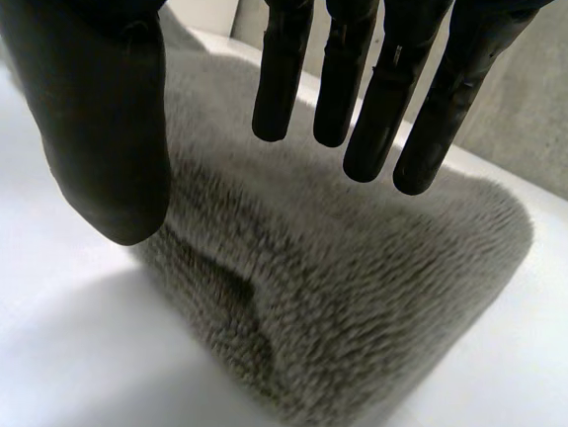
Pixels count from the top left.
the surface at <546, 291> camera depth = 288 millimetres.
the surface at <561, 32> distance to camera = 504 millimetres.
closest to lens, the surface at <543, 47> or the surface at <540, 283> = The surface at <540, 283>.
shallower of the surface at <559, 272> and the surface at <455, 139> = The surface at <559, 272>.
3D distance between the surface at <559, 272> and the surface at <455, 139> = 336 millimetres.
